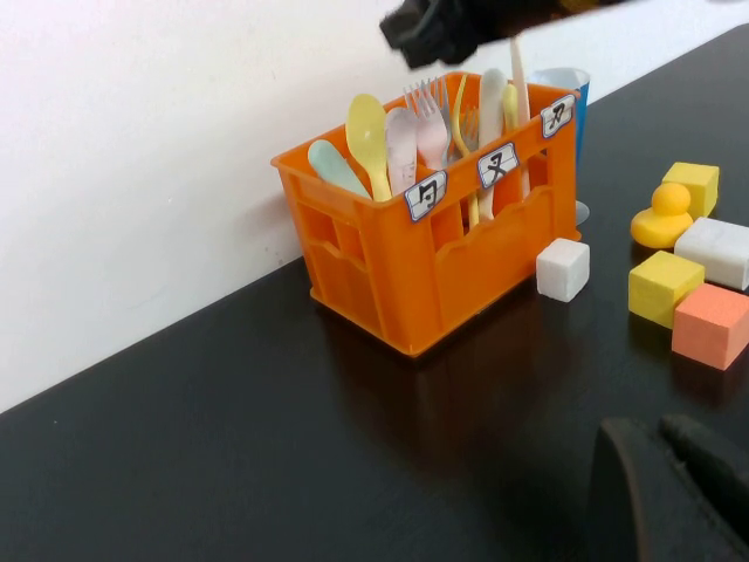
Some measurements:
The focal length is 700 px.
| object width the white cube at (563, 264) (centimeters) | 4.0 |
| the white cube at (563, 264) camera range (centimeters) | 52.9 |
